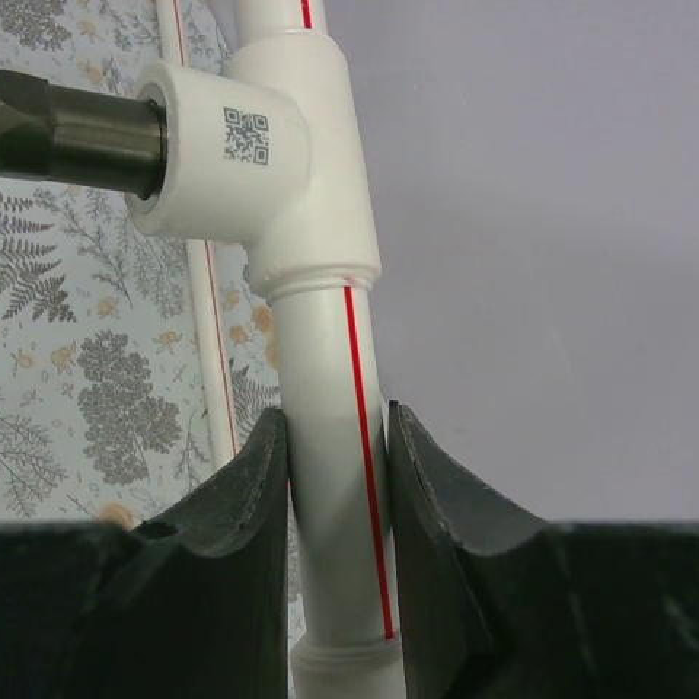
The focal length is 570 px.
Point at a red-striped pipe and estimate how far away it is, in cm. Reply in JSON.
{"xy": [326, 364], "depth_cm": 13.2}
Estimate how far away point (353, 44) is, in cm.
56.2
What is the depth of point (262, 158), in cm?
12.4
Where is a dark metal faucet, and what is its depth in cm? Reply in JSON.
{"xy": [21, 124], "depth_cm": 10.4}
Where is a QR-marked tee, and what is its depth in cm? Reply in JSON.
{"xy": [254, 146], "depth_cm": 12.3}
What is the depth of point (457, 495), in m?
0.088
